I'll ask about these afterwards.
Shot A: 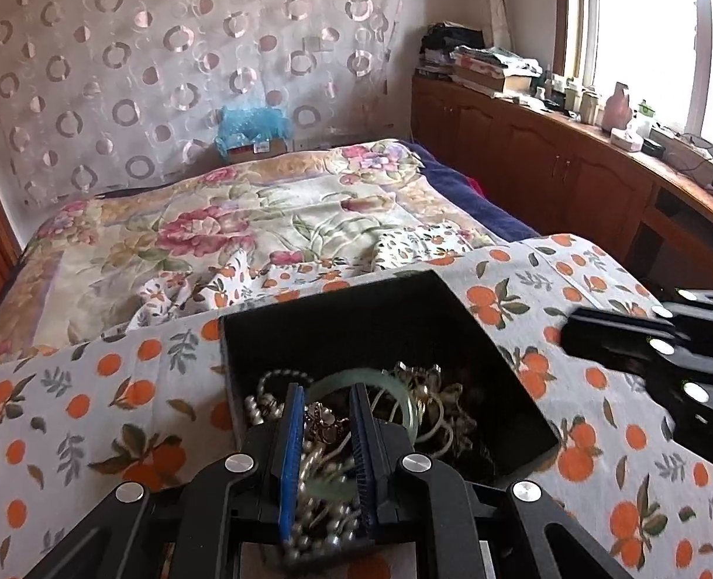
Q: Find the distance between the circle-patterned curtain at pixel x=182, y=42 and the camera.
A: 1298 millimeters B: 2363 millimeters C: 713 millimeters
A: A
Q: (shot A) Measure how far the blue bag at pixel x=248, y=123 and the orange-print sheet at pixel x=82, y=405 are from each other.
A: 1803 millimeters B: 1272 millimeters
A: A
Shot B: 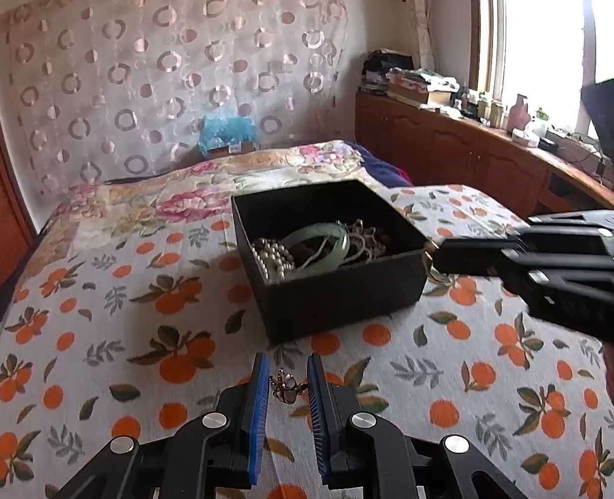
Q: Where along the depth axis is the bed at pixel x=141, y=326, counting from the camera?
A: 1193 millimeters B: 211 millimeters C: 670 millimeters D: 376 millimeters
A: B
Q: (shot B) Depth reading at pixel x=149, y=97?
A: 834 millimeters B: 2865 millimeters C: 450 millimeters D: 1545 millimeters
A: D
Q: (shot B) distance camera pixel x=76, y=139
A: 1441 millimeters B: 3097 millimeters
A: A
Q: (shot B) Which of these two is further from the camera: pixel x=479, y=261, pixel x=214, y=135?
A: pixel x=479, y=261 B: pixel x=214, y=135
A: B
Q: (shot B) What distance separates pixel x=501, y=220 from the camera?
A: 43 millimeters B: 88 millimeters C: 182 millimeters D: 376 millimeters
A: D
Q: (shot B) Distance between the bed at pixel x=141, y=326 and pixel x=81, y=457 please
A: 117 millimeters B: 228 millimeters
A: A
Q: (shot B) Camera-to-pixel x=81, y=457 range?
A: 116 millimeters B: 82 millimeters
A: A
